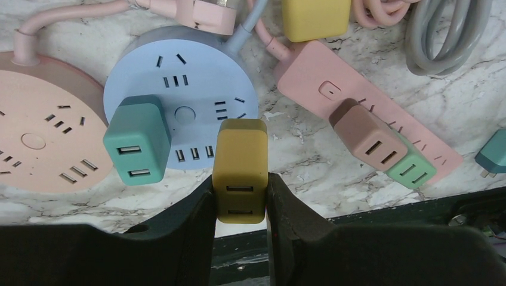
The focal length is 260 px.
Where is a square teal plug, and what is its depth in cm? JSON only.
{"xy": [138, 135], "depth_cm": 14.0}
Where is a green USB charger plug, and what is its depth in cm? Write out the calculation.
Location: (490, 156)
Edge pixels: (490, 137), (490, 176)
Apparent span = 176 - 137 = 39 px
Actual span ~ 4.4 cm
Depth = focal length * actual span / apparent span = 260 * 4.4 / 39 = 29.3 cm
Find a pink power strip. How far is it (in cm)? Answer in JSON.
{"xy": [318, 80], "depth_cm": 18.6}
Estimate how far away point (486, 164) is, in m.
0.298
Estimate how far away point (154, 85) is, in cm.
17.0
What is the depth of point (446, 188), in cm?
34.4
